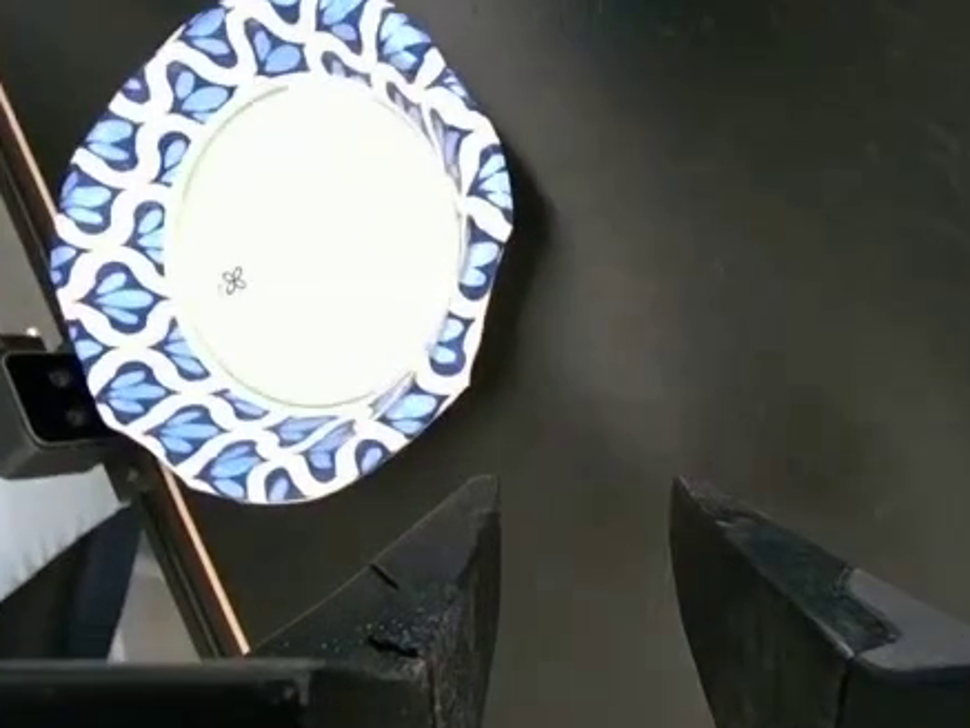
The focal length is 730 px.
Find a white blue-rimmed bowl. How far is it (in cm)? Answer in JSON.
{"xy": [254, 449], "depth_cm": 26.6}
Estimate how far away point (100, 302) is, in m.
0.28
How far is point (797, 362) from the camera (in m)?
0.25
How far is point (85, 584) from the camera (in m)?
0.74
